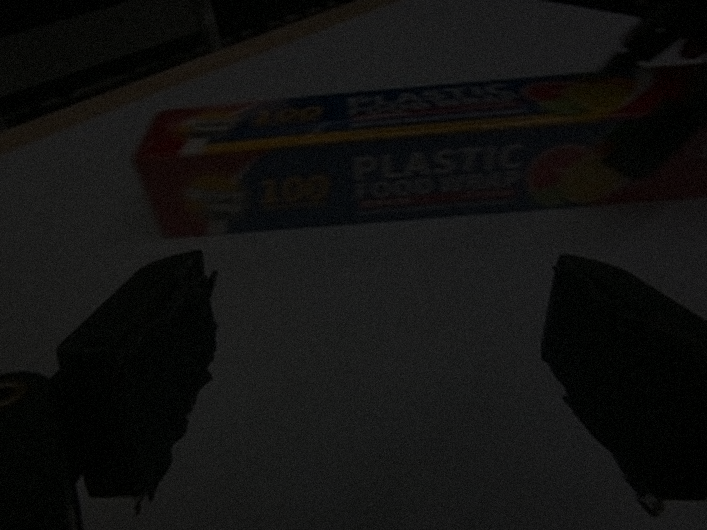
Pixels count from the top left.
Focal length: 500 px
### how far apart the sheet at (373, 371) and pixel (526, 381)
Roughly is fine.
Roughly 6 centimeters

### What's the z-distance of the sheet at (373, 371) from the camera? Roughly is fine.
Roughly 21 centimeters

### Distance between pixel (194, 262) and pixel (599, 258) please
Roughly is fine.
Roughly 22 centimeters

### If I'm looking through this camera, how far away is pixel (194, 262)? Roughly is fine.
Roughly 9 centimeters

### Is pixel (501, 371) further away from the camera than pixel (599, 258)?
No

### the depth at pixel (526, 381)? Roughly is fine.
Roughly 20 centimeters

